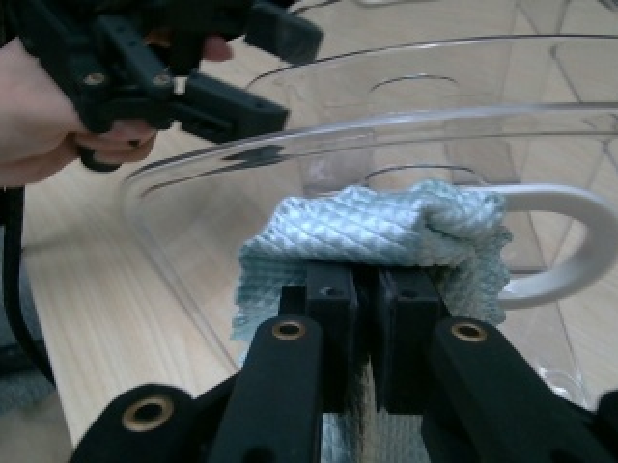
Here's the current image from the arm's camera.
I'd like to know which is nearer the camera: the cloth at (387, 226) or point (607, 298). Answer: cloth at (387, 226)
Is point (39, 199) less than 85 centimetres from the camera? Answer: Yep
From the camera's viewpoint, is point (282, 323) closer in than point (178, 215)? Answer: Yep
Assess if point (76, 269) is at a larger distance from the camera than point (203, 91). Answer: Yep
